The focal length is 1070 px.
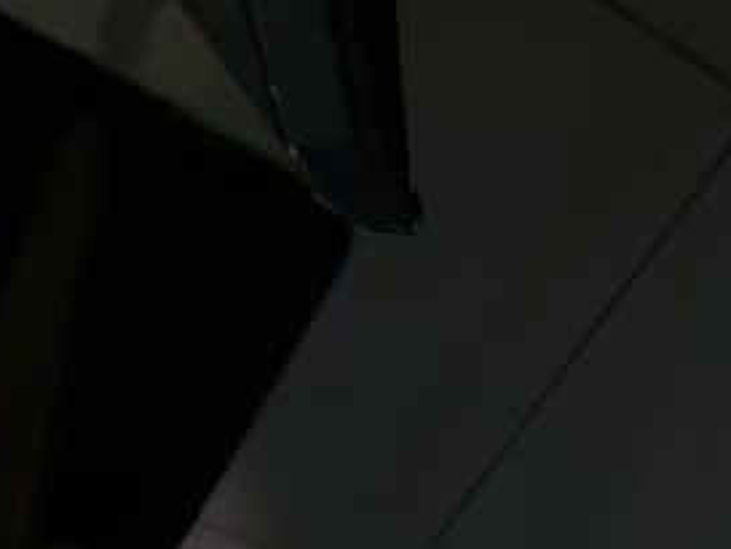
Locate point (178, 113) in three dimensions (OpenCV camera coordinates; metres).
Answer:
(-0.142, -0.123, 0.859)

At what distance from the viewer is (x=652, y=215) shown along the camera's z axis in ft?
2.735

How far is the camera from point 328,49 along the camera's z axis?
3.19 inches

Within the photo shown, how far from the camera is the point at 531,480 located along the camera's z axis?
956 millimetres

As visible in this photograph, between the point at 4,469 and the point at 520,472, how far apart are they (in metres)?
0.503

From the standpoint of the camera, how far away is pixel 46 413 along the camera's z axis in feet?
2.110

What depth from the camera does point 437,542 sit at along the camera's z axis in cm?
100.1

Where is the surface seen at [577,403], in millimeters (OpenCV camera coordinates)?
(185, 112, 916)

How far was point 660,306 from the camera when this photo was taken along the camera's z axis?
2.845 feet

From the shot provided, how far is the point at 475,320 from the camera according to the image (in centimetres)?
89.5

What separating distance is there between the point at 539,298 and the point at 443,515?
24.3 cm

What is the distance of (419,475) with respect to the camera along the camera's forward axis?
0.970m

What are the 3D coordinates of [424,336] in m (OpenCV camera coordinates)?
(0.050, 0.052, 0.908)

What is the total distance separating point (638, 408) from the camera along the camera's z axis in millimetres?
908

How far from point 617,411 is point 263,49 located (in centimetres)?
87.3

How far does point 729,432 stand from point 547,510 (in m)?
0.184
